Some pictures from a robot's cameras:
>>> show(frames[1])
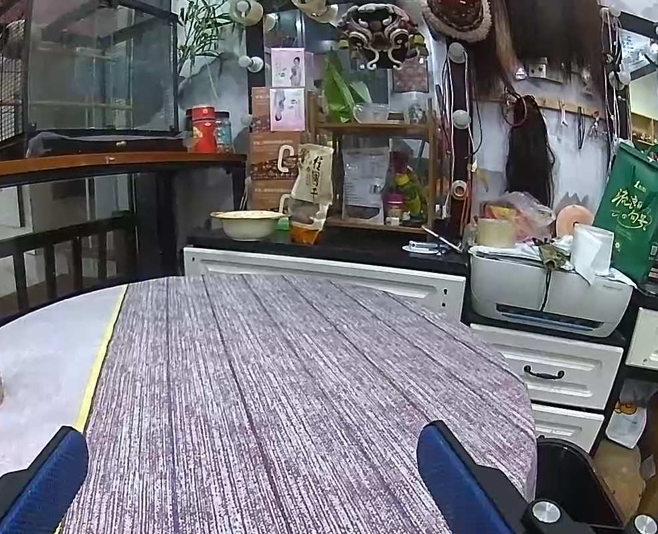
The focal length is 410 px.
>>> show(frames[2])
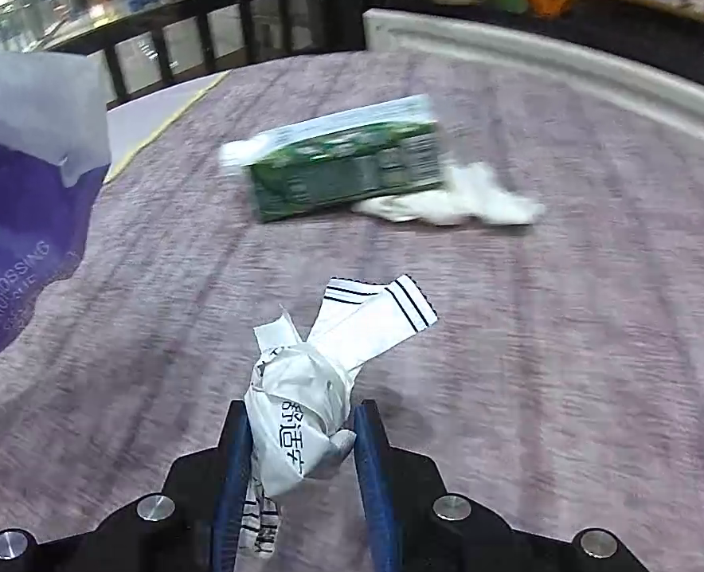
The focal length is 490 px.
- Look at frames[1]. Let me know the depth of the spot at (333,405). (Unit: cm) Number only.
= 39.4
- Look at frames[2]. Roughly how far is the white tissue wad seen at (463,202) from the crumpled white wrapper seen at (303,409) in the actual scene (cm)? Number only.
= 20.1
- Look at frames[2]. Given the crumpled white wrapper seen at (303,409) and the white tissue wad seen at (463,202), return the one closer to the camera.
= crumpled white wrapper
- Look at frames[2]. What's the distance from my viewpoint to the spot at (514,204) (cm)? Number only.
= 27.6
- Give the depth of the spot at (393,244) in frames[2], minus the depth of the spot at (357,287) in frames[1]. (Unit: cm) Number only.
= -53.1
